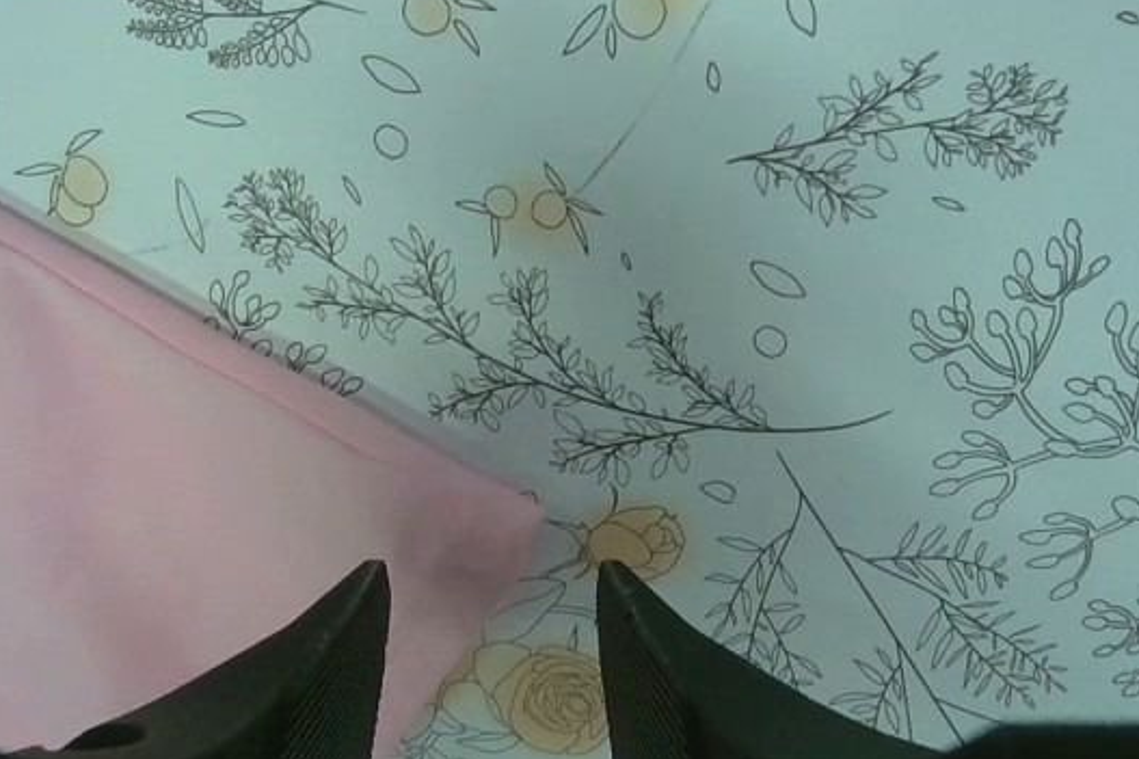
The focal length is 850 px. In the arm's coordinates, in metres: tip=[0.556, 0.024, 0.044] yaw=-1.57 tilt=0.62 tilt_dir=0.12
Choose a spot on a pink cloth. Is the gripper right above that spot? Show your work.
Pink cloth: pixel (72, 498)
Spot straight below the gripper: (503, 531)
Error right in the image ≈ -0.093 m
Error up in the image ≈ 0.005 m
Image right, in the arm's axes = (cos(yaw), sin(yaw)) = (cos(-1.57), sin(-1.57)) = (0.001, -1.000)
Image up, in the arm's axes = (-sin(yaw), cos(yaw)) = (1.000, 0.001)
Move = error right × image right + error up × image up = -0.093 × (0.001, -1.000) + 0.005 × (1.000, 0.001) = (0.005, 0.093) m
Goal = tip + move = (0.556, 0.024) + (0.005, 0.093) = (0.561, 0.117) m
Distance to move = √(0.005² + 0.093²) = 0.093 m
Lined up (within 0.02 m)? 0.093 ≥ 0.02, so no
